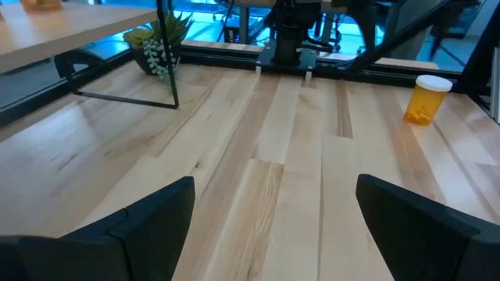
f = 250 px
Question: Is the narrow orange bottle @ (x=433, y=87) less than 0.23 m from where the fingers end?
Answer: no

